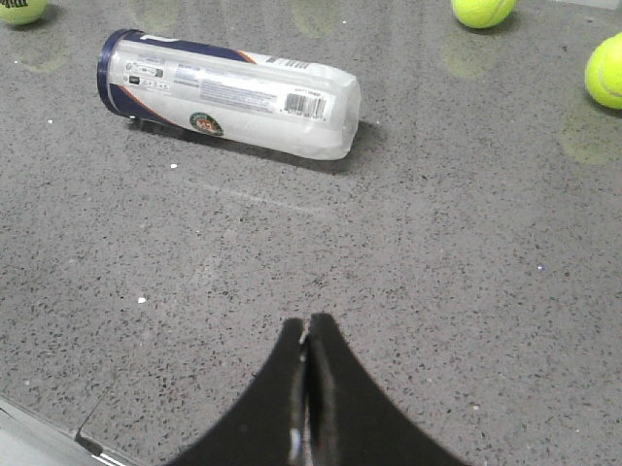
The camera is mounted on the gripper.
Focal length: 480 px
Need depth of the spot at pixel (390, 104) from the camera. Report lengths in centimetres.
Roughly 46.1 cm from the viewpoint.
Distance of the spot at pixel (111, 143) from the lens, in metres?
Looks like 0.434 m.
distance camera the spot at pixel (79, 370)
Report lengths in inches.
About 11.6 in.
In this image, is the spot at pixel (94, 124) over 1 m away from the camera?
no
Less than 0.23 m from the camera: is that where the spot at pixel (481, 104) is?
no
